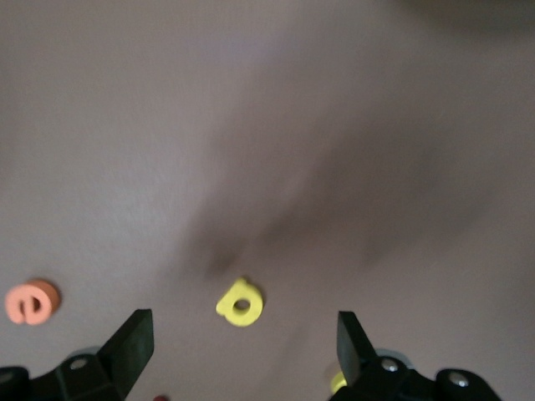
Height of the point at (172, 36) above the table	0.0 inches.
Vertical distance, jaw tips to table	1.6 inches.
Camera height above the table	7.6 inches.
